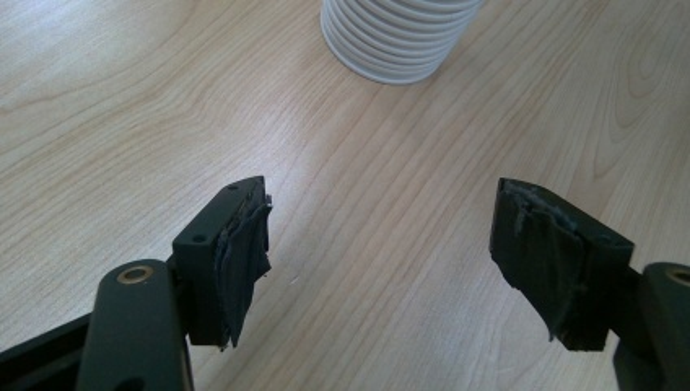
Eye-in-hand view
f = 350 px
<question>What's the camera depth reading for the surface at (531, 359)? Answer in centimetres. Tell me briefly.</question>
<answer>About 15.2 cm from the camera.</answer>
<question>I'd like to know how much farther the surface at (609, 204) is than the surface at (131, 105) from where the camera is. Answer in centimetres. Tell me briefly.</question>
<answer>It's 4.0 cm deeper.</answer>
<question>Range to the surface at (181, 52)? Answer in centimetres. Tell me briefly.</question>
<answer>It's 16.4 cm away.</answer>
